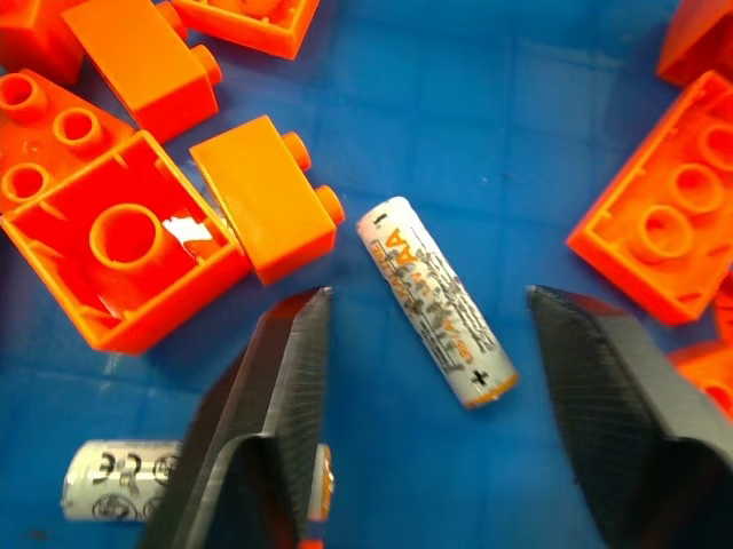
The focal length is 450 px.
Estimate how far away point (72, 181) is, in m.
0.086
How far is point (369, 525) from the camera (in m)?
0.097
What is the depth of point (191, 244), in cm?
9.7
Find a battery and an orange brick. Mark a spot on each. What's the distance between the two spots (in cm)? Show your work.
Battery: at (451, 326), depth ≈ 9.9 cm
Orange brick: at (283, 222), depth ≈ 9.4 cm
Gap in the image plane ≈ 4.2 cm
Depth gap = 9.9 - 9.4 = 0.5 cm
Straight-line distance = sqrt(gap in the image plane^2 + depth gap^2) = sqrt(4.2^2 + 0.5^2) = 4.2 cm
